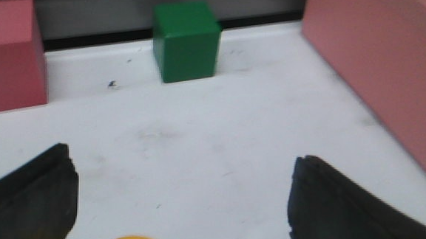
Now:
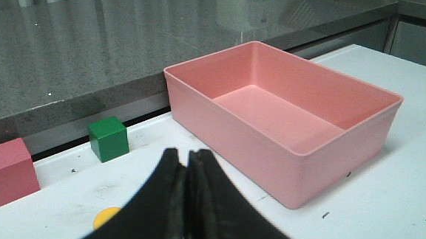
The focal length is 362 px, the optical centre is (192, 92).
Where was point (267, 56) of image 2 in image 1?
out of view
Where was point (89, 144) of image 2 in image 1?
[150, 43]
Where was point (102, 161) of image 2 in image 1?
[165, 80]
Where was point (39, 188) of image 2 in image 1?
[46, 101]
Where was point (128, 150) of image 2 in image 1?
[212, 73]
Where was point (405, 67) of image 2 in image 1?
out of view
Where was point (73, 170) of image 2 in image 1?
[112, 84]
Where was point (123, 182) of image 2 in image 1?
[193, 133]
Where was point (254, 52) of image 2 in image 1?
out of view
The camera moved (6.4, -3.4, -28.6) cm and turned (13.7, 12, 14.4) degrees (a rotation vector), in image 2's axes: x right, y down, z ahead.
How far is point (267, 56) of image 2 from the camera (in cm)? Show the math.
Same point in image 1: out of view, so can't triangulate
Depth by eye ≈ 76.0 cm
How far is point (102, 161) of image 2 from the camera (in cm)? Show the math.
Same point in image 1: (165, 80)
Lens distortion: small
Without the rotation = (165, 80) rotated by (-13.7, -12, -14.4) degrees = (94, 186)
Parallax in y = 186 - 161 = 25 px
Pixels from centre = 186 - 92 = 94 px
Depth = (focal length · move down - pixels from centre · move ahead) / parallax = (362 · (-3.4) - 94 · (-28.6)) / 25 = (-1230.8 - (-2688.4)) / 25 = 1457.6 / 25 = 58.3 cm
